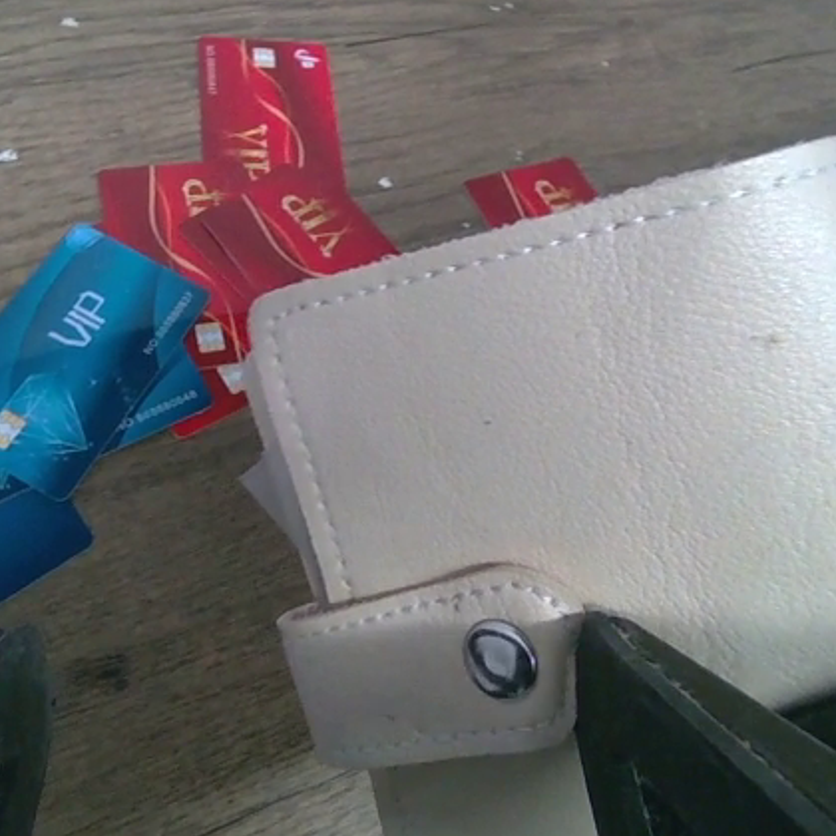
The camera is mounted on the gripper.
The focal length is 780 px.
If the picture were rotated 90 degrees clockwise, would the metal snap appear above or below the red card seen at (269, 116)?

below

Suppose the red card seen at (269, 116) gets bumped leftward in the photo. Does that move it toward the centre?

no

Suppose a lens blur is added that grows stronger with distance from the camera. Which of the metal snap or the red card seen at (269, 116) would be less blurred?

the metal snap

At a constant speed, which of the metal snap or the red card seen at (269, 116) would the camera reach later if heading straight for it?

the red card

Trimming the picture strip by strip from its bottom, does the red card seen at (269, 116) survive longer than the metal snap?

yes

